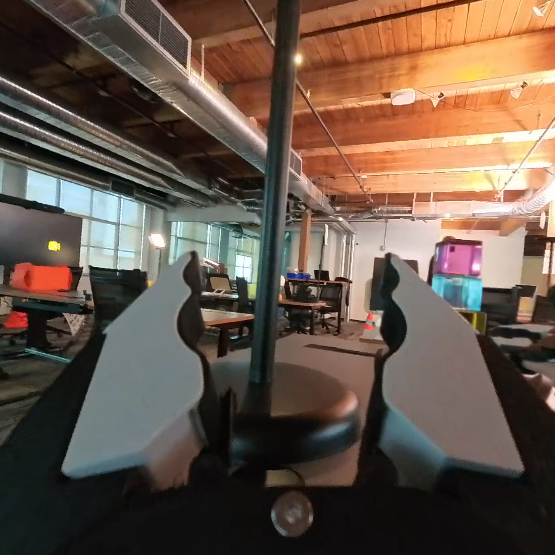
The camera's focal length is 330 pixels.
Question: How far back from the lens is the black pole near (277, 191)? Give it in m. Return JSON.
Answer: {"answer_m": 0.396}

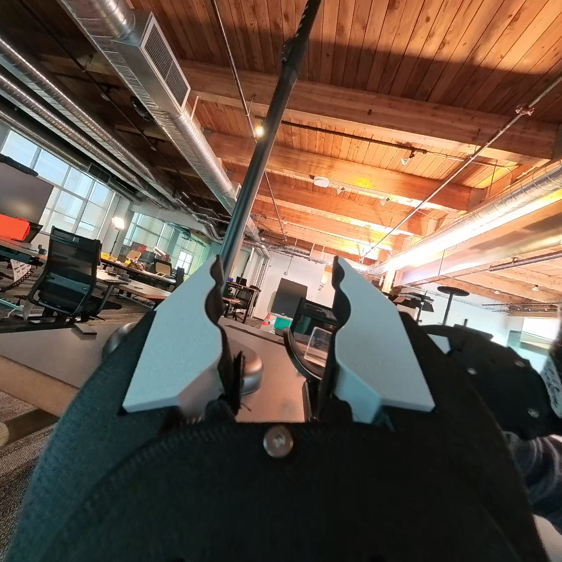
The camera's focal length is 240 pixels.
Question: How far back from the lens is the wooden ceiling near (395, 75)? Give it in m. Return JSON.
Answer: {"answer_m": 2.357}

